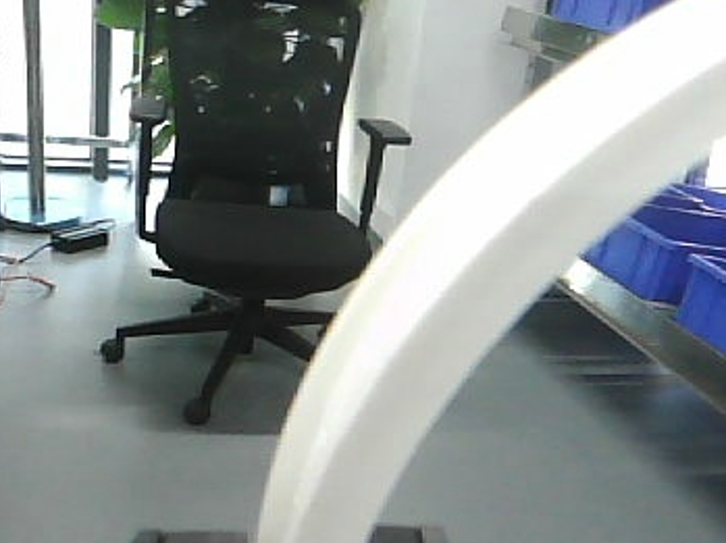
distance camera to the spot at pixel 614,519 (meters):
2.12
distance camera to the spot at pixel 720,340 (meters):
2.09
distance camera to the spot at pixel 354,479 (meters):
0.08
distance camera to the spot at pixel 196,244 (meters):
2.18
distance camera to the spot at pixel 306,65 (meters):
2.51
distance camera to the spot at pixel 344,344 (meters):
0.09
